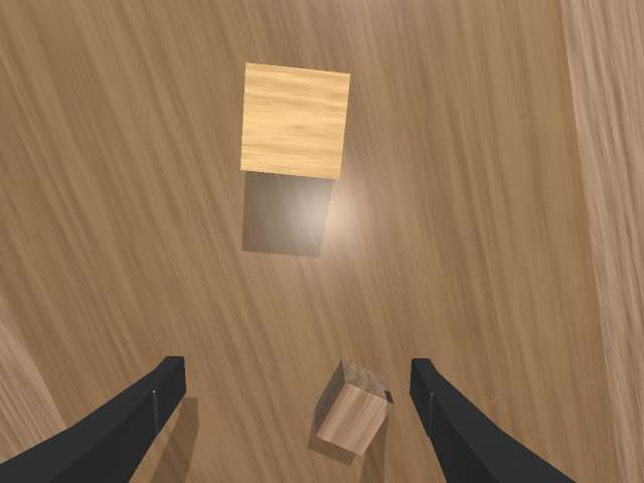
Prompt: How far does the camera sit from point <104, 276>, in centimetres?
Response: The range from the camera to point <104, 276> is 19.0 cm.

Prompt: Going by depth from the camera, is point <564, 432> the nearer one relative to the block at <352, 408>?
Response: no

Prompt: Now find how far the block at <352, 408> is from point <564, 432>. I need it in centimetres.
Response: The estimated distance from the block at <352, 408> to point <564, 432> is 14.3 cm.

Prompt: Depth of point <629, 210> from the viewer, in centimetres?
Response: Along the camera's viewing axis, point <629, 210> is 18.8 cm out.

